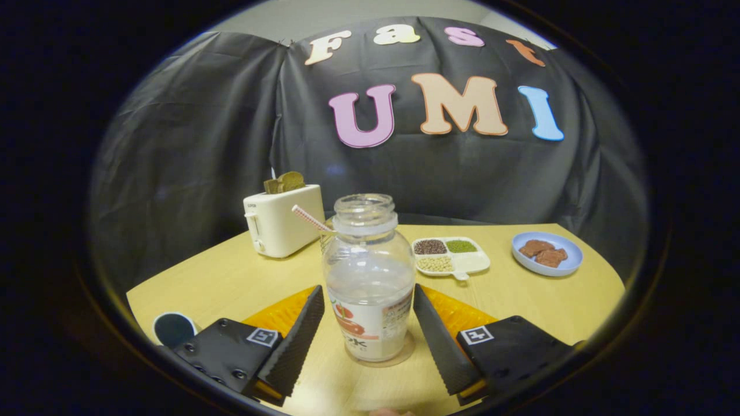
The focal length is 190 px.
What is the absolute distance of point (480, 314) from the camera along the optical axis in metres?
0.082

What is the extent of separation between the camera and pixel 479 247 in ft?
1.137

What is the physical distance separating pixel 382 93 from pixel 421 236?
0.656m

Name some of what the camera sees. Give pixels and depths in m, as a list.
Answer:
- straw (311, 218): 0.310 m
- table (229, 278): 0.318 m
- bottle (369, 278): 0.099 m

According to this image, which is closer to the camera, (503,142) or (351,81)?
(503,142)

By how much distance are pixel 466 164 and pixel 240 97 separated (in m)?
1.143

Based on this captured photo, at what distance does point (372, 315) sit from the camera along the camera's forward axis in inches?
3.93

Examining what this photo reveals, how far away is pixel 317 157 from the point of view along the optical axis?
0.856 metres

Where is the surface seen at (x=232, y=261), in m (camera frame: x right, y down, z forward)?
(-0.378, 0.162, 0.403)

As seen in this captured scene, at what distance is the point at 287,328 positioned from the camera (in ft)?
0.244

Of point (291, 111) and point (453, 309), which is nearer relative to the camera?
point (453, 309)

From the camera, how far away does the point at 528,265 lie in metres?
0.241

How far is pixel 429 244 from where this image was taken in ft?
1.257

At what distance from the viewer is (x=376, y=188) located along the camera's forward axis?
768 mm

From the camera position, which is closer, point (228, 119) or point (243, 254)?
point (243, 254)

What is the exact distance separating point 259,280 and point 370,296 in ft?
1.096

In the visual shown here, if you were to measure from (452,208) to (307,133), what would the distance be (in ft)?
2.548

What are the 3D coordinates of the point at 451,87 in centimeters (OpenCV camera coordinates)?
(30.5, -53.0, 53.0)
